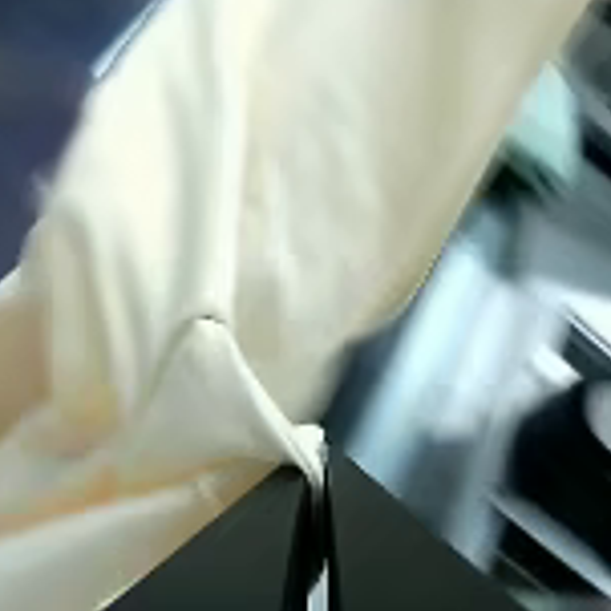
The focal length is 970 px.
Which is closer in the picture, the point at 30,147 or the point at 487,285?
the point at 30,147

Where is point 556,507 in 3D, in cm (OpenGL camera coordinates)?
(19.3, -15.6, -74.2)

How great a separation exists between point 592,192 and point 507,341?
268mm

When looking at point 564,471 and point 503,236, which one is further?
point 503,236

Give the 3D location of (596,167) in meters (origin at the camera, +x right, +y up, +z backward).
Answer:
(0.316, 0.149, -1.056)

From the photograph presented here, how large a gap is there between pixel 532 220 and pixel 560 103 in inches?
4.50

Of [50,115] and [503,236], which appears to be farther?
[503,236]

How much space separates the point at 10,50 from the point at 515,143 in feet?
1.440

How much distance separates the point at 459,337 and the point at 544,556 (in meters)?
0.193

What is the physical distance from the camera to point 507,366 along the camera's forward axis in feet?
2.722

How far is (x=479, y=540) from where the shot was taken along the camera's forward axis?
27.57 inches

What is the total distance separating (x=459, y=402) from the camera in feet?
2.575

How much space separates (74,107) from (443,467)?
1.264 feet

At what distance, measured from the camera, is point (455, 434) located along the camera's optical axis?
2.516 feet

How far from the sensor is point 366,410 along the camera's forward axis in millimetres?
733

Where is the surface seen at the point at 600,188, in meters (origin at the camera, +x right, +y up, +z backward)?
(0.317, 0.126, -1.044)

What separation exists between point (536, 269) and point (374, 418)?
0.276 meters

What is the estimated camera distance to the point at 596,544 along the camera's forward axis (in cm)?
74.4

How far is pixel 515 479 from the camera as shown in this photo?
745 mm

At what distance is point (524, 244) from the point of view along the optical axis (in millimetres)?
924

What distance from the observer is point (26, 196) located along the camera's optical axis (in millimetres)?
658
